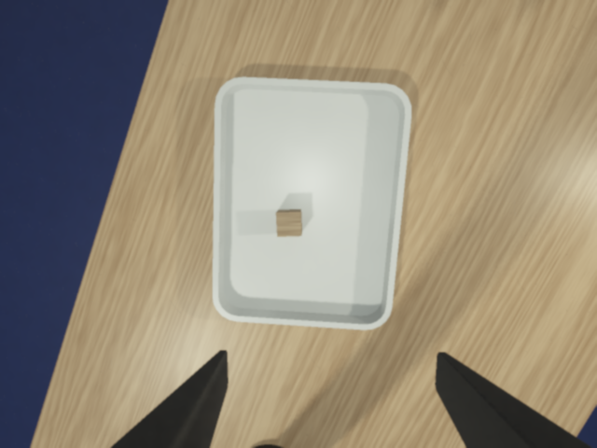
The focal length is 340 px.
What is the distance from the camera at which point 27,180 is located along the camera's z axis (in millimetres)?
1062

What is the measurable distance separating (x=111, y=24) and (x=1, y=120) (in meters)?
0.457

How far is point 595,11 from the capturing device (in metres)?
0.335

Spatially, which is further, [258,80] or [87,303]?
[87,303]

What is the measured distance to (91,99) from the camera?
101.6 cm

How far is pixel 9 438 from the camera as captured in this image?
47.74 inches

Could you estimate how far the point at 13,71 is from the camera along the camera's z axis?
1012mm

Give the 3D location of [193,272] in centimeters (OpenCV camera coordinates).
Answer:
(-12.2, 5.6, 39.3)

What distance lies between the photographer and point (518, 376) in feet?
1.307

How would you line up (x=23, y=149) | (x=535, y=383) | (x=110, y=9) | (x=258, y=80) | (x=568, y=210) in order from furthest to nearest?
(x=23, y=149), (x=110, y=9), (x=535, y=383), (x=568, y=210), (x=258, y=80)

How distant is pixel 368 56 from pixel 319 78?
0.182 ft

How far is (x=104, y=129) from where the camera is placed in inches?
40.48

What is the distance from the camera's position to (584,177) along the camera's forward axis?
1.182 feet

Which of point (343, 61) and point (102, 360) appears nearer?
point (343, 61)

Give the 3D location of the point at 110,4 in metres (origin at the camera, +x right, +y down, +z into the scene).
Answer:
(-0.542, -0.634, 0.972)

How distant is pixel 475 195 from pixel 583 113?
134mm

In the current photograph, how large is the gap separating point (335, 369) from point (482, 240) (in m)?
0.226
